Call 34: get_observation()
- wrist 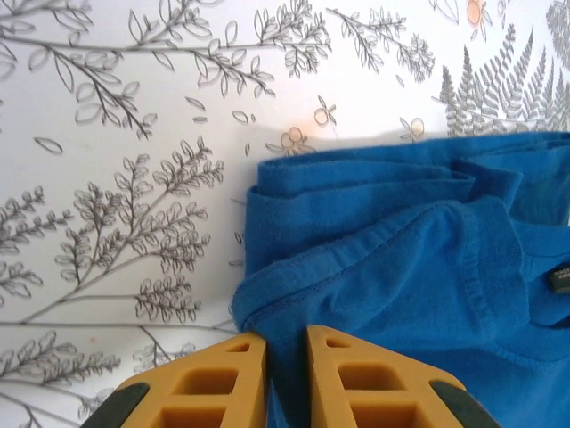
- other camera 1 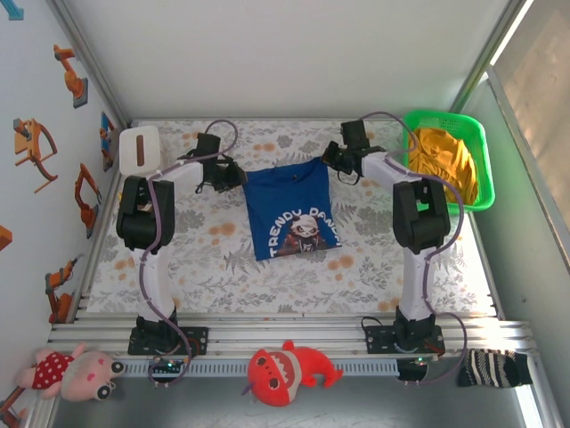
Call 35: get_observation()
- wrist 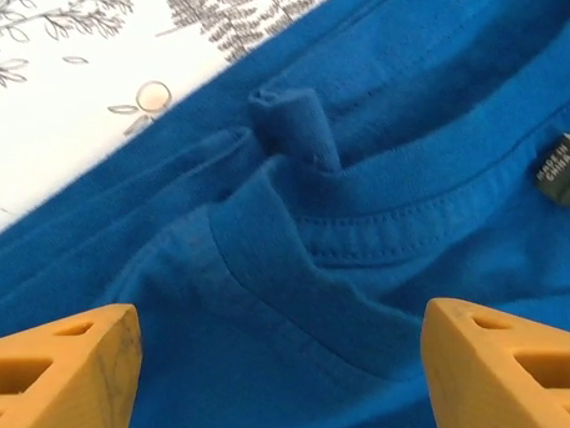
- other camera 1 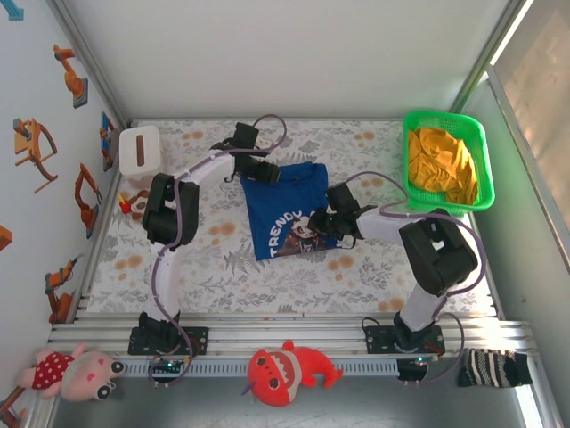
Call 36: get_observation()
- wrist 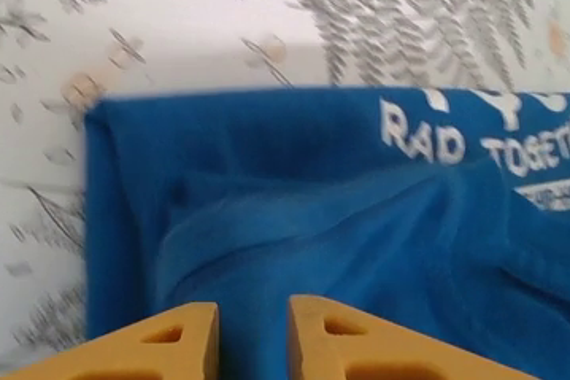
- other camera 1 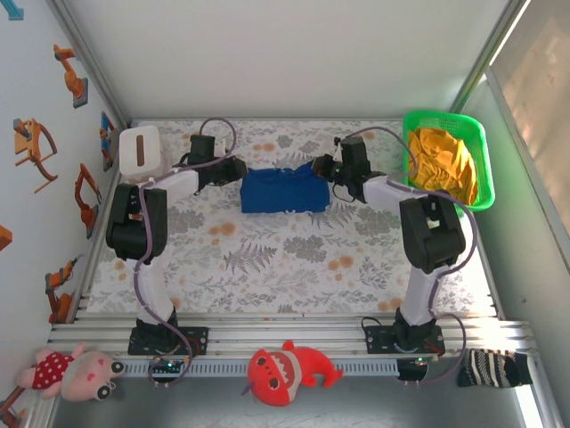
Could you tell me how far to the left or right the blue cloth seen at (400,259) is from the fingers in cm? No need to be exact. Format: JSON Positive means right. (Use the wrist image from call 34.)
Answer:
{"right_cm": 4}
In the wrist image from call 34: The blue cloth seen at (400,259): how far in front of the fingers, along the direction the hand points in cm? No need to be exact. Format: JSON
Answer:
{"answer_cm": 3}
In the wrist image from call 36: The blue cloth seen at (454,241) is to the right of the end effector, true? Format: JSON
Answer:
{"answer": true}
